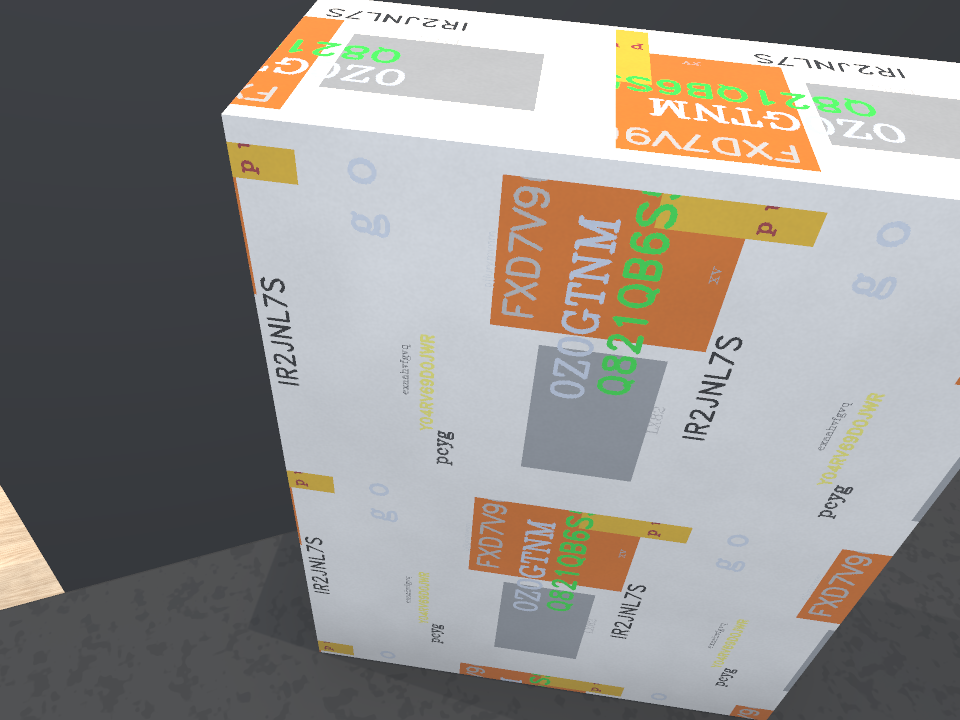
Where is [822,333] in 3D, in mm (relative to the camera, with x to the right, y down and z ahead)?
(65, -5, 146)

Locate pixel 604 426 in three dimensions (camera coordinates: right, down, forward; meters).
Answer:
(0.028, 0.015, 0.171)

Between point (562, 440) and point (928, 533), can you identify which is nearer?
point (562, 440)

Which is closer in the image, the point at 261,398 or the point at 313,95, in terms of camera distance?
the point at 313,95

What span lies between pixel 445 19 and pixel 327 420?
94 mm

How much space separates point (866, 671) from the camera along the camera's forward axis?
10.72 inches

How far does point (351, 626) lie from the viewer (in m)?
0.25

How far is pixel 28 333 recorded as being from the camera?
58.1 centimetres

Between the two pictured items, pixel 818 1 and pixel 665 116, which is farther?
pixel 818 1

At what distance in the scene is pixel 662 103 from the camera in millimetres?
142

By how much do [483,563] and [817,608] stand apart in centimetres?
9.1

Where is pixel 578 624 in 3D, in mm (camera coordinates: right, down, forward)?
(29, 79, 230)

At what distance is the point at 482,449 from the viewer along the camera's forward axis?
18.1 cm

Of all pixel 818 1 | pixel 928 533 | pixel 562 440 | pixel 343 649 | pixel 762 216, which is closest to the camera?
pixel 762 216

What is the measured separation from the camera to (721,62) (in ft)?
0.52

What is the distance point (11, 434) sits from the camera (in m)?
0.64

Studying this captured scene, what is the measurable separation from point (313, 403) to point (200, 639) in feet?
0.45

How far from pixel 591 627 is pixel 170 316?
1.610 ft

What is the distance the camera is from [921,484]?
170 millimetres

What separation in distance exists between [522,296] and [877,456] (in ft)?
0.28

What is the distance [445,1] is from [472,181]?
44.9cm

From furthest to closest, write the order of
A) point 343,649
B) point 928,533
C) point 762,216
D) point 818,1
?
1. point 818,1
2. point 928,533
3. point 343,649
4. point 762,216

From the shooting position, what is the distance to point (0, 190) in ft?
1.66
